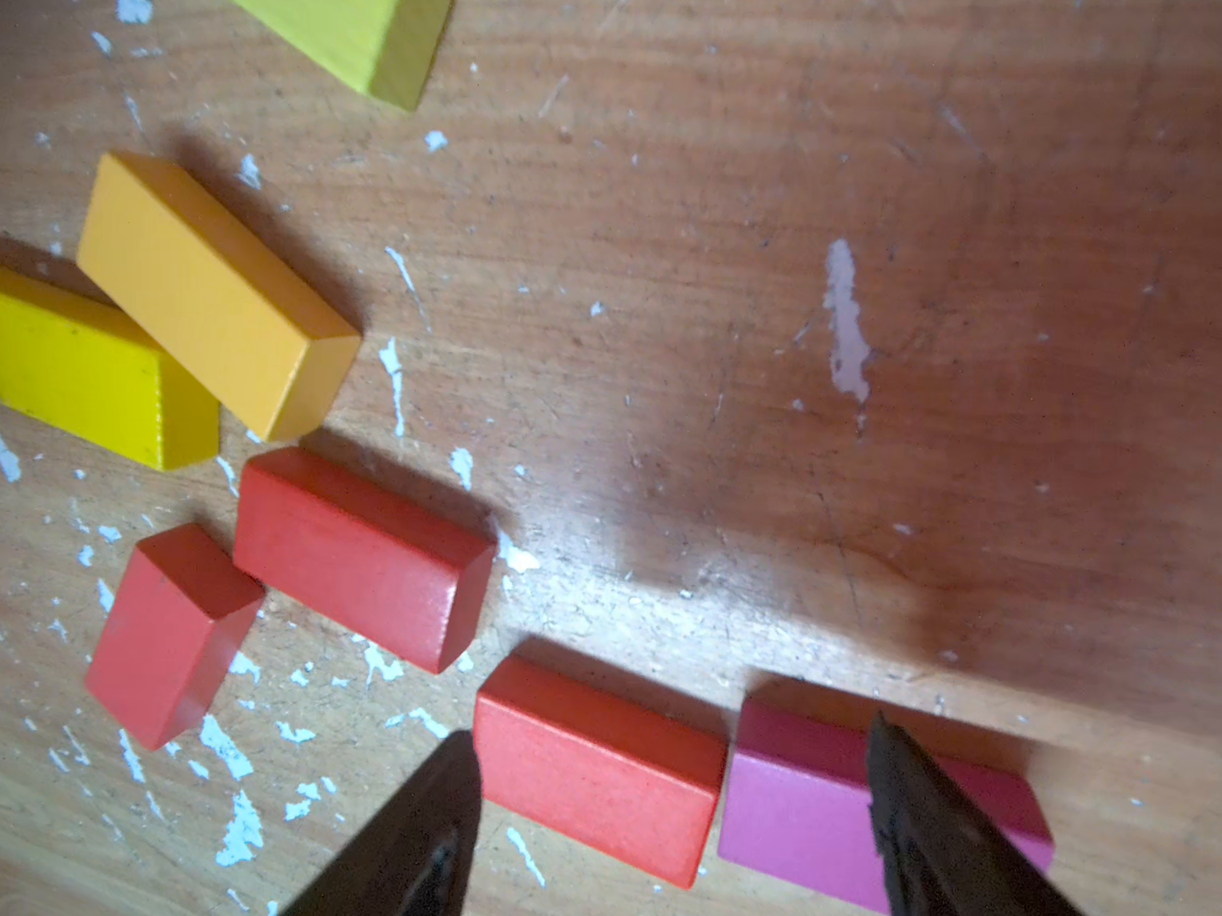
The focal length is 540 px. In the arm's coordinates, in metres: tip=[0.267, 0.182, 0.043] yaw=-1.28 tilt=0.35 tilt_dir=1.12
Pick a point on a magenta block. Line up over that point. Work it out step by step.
Magenta block: pixel (803, 813)
Where the gripper would land: (713, 654)
Error right in the picture ≈ 0.023 m
Error up in the picture ≈ -0.021 m
Picture right, in the arm's axes = (cos(yaw), sin(yaw)) = (cos(-1.28), sin(-1.28)) = (0.287, -0.958)
Picture up, in the arm's axes = (-sin(yaw), cos(yaw)) = (0.958, 0.287)
Move = error right × picture right + error up × picture up = 0.023 × (0.287, -0.958) + (-0.021) × (0.958, 0.287) = (-0.014, -0.028) m
Target = tip + move = (0.267, 0.182) + (-0.014, -0.028) = (0.253, 0.154) m
Distance to move = √((-0.014)² + (-0.028)²) = 0.031 m
Lined up before the move (within 0.02 m)? 0.031 ≥ 0.02, so no
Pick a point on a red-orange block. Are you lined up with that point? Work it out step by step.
Red-orange block: pixel (595, 773)
Where the gripper would land: (713, 654)
Error right in the picture ≈ -0.024 m
Error up in the picture ≈ -0.023 m
Picture right, in the arm's axes = (cos(yaw), sin(yaw)) = (cos(-1.28), sin(-1.28)) = (0.287, -0.958)
Picture up, in the arm's axes = (-sin(yaw), cos(yaw)) = (0.958, 0.287)
Move = error right × picture right + error up × picture up = -0.024 × (0.287, -0.958) + (-0.023) × (0.958, 0.287) = (-0.029, 0.016) m
Target = tip + move = (0.267, 0.182) + (-0.029, 0.016) = (0.238, 0.198) m
Distance to move = √((-0.029)² + 0.016²) = 0.033 m
Lined up (within 0.02 m)? 0.033 ≥ 0.02, so no
